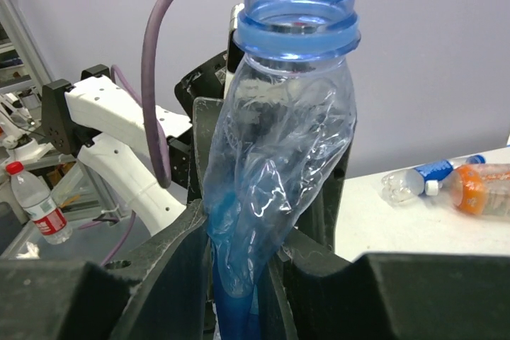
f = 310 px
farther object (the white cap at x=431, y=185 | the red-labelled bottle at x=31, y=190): The red-labelled bottle
